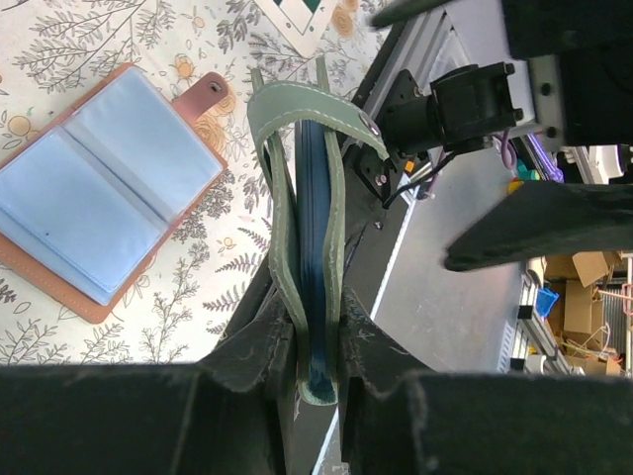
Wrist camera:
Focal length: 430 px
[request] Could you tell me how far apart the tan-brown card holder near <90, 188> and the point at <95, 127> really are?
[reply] Around 4.1 cm, point to point.
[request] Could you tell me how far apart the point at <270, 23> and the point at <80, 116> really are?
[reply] Around 22.4 cm, point to point.
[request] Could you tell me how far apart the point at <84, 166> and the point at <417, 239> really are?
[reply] Around 41.0 cm, point to point.
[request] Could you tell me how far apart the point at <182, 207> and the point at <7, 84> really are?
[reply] Around 12.7 cm, point to point.
